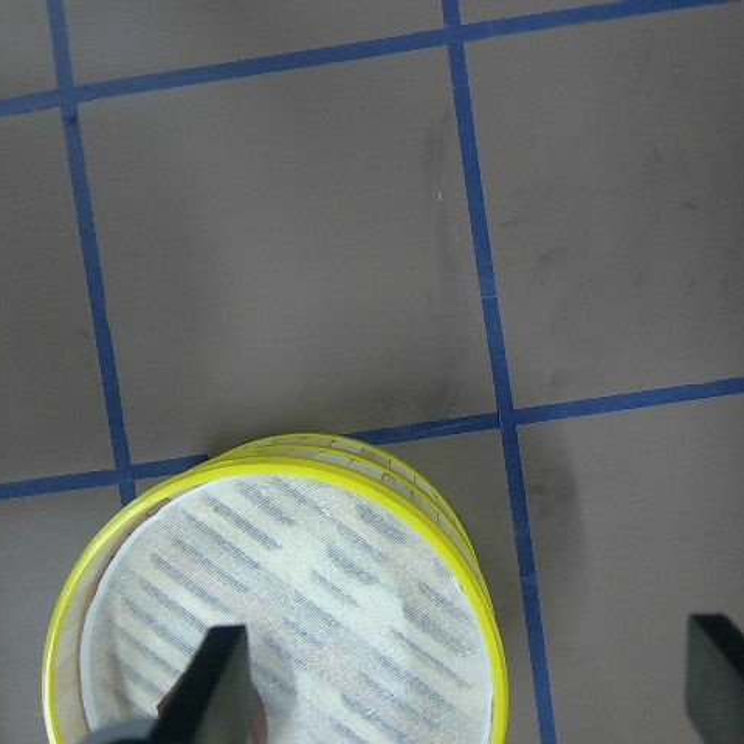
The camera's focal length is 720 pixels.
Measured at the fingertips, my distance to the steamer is 24 centimetres.
